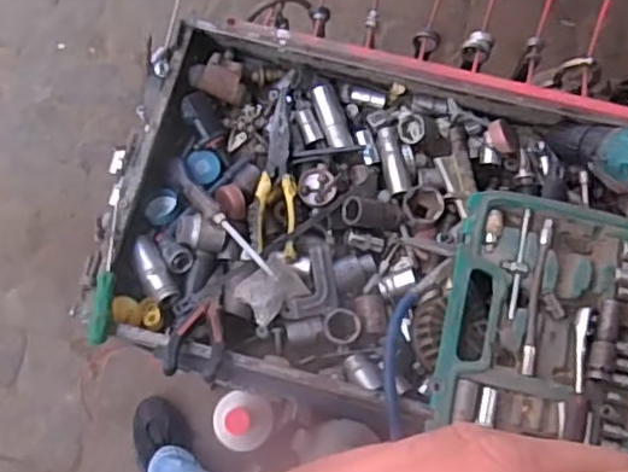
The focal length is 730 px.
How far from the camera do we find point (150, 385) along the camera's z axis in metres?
1.395

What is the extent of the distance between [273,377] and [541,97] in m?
0.397

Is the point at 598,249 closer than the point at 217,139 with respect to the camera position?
Yes

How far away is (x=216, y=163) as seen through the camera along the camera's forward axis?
0.783 m

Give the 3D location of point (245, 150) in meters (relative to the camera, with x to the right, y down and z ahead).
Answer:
(-0.076, -0.095, 0.800)

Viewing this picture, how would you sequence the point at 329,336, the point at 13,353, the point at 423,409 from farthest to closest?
the point at 13,353 > the point at 329,336 > the point at 423,409

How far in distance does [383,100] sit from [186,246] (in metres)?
0.268

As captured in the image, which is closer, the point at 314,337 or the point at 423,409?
the point at 423,409

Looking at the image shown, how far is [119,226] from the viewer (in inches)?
28.35

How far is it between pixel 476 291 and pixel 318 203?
18.3cm

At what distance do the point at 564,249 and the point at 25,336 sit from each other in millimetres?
1092

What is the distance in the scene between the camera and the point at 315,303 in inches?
28.95

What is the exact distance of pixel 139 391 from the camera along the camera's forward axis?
1.393 metres

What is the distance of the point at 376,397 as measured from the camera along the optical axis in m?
0.676

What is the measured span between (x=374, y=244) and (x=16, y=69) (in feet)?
3.704

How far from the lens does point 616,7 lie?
5.129 feet

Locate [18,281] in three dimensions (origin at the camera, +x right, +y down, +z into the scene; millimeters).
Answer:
(-593, 91, 1448)

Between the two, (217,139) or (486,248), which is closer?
(486,248)

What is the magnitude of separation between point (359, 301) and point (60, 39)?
115.6 centimetres

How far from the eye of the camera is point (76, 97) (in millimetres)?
1561

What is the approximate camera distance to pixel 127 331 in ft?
2.275

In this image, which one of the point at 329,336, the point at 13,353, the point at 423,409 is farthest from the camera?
the point at 13,353

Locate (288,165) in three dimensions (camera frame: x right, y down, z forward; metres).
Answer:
(-0.027, -0.074, 0.766)
